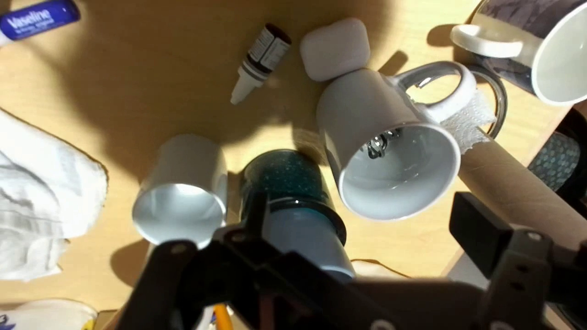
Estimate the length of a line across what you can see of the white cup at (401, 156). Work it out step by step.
Real size: about 12.2 cm
Endpoints: (394, 76), (407, 217)
Apparent size = sqrt((407 - 394)^2 + (217 - 76)^2) = 142 px
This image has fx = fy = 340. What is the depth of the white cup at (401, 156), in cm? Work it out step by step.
Distance = focal length * real size / apparent size = 340 * 12.2 / 142 = 29.2 cm
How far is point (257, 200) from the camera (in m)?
0.140
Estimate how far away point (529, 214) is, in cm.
23.7
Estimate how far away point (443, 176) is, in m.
0.254
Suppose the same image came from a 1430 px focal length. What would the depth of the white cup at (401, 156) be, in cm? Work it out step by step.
Distance = focal length * real size / apparent size = 1430 * 12.2 / 142 = 122.9 cm
